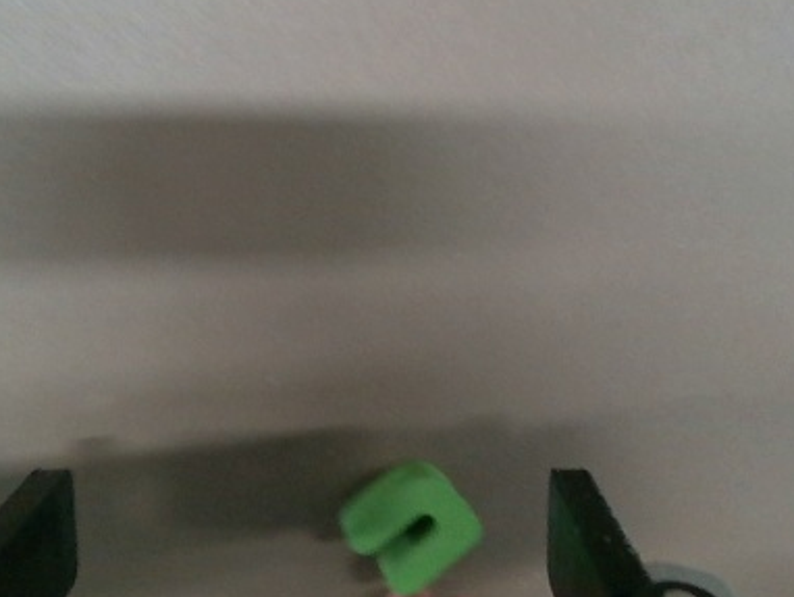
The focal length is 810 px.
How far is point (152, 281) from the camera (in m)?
0.16
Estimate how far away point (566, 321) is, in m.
0.18
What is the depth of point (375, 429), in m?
0.17
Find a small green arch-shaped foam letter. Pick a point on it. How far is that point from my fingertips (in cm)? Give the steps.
Where the fingertips would meet: pixel (313, 486), depth ≈ 16.4 cm
Small green arch-shaped foam letter: pixel (410, 523), depth ≈ 17.7 cm
Forward = object depth − fingertip depth = 17.7 − 16.4 = 1.3 cm
Right of the fingertips ≈ 2.1 cm
Down from the fingertips ≈ 1.3 cm
Straight-line distance = √(forward² + right² + down²) = √(1.3² + 2.1² + 1.3²) = 2.8 cm
